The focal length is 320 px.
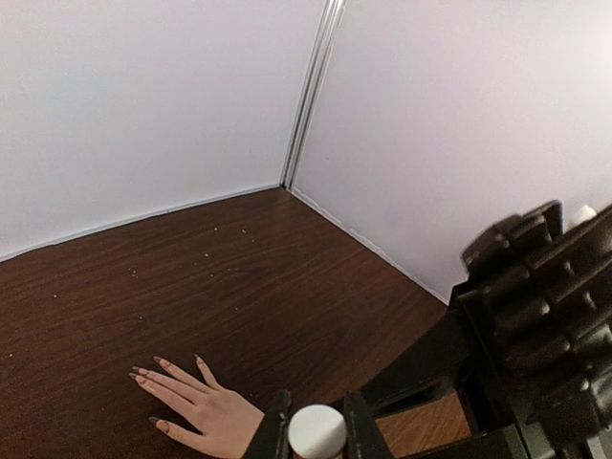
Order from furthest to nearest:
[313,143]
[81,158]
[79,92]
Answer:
1. [313,143]
2. [81,158]
3. [79,92]

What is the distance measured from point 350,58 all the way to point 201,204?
0.494 metres

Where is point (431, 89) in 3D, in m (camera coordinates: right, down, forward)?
(0.240, -0.307, 0.583)

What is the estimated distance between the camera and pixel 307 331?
0.485m

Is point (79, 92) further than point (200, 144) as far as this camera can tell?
No

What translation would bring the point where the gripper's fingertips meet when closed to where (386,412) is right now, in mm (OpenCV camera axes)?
(27, 13, 16)

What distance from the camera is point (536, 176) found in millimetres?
484

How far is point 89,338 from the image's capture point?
35.5 centimetres

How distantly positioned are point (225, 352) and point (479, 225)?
0.516 m

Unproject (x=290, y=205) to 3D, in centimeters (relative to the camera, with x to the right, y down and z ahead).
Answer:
(-6.1, -8.4, 79.9)

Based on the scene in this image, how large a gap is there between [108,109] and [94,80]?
0.202ft

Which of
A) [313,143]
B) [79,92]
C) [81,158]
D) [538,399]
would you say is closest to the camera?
[538,399]

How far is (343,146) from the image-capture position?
773 millimetres

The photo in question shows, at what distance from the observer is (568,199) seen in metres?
0.450

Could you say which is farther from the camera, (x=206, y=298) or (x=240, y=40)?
(x=240, y=40)

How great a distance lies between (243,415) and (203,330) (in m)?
0.155

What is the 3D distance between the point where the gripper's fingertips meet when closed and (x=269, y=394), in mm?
328

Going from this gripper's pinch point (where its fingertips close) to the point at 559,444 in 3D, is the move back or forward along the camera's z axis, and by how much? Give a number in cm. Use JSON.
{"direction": "back", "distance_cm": 2.5}

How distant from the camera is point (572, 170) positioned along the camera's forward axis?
43.4cm

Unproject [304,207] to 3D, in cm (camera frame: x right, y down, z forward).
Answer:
(-2.5, -7.8, 80.5)

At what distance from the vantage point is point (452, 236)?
63.0 centimetres

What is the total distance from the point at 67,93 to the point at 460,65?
28.17 inches

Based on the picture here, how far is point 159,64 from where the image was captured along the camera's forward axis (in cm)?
48.4

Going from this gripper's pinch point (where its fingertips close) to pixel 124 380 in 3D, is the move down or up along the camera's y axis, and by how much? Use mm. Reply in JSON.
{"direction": "down", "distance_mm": 124}

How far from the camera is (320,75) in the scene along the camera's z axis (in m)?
0.755

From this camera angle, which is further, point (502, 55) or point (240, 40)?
point (240, 40)

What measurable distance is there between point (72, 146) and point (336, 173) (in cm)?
60.7
